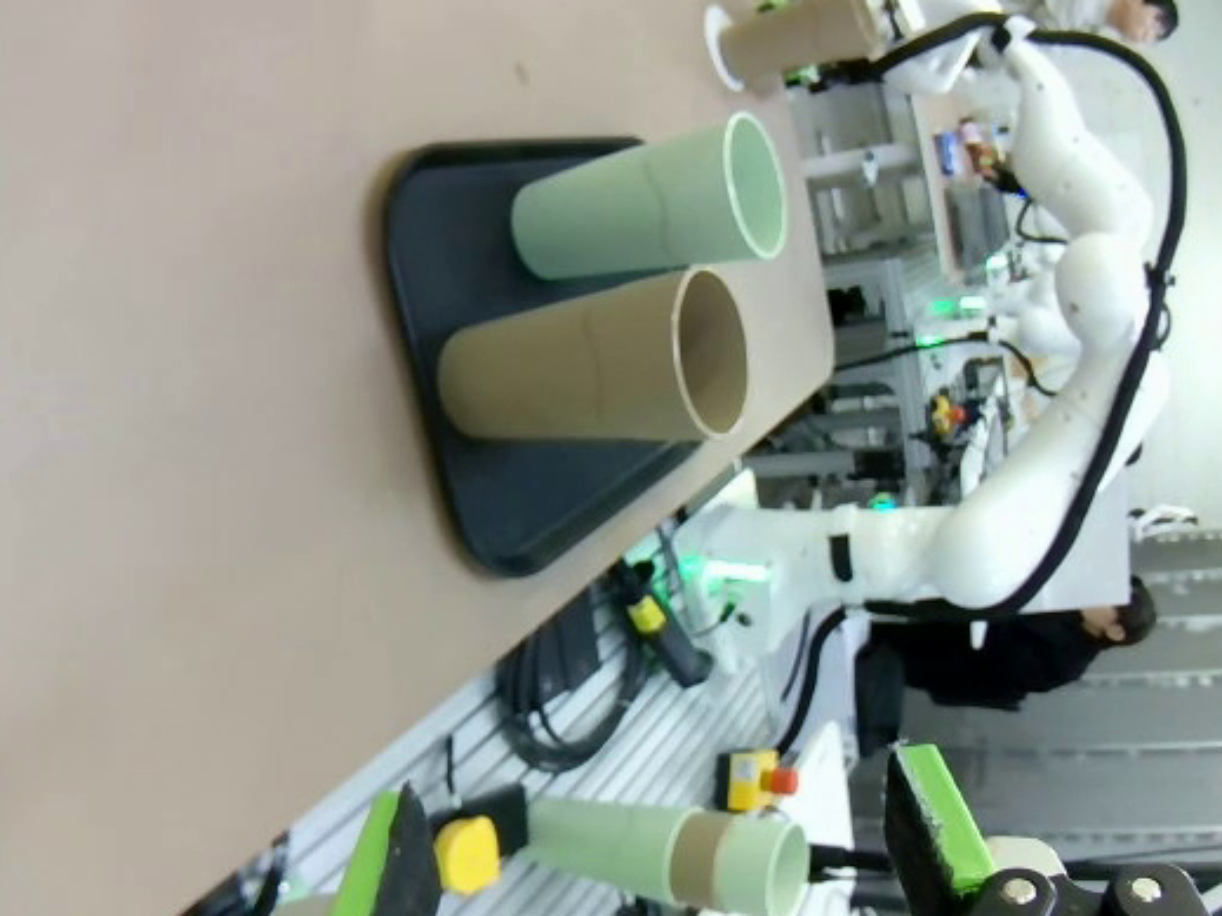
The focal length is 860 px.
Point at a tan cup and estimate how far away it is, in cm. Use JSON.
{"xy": [639, 359], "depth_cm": 39.4}
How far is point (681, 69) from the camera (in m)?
0.765
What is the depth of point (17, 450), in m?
0.274
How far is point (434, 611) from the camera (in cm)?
46.7
